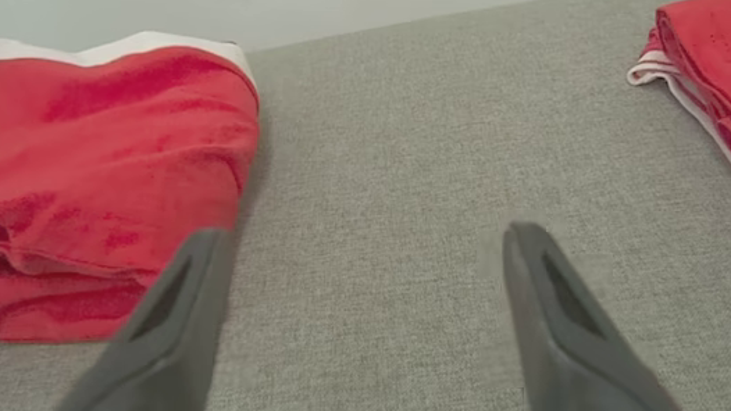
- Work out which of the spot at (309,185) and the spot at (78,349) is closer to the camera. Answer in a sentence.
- That would be the spot at (78,349).
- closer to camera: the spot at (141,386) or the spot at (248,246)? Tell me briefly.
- Should be the spot at (141,386).
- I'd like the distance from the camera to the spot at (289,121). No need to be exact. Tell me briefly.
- About 352 mm from the camera.
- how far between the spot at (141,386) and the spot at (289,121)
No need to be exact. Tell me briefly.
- Best guess: 281 mm.
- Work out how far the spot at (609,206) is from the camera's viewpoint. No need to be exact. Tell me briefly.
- Close to 252 mm.
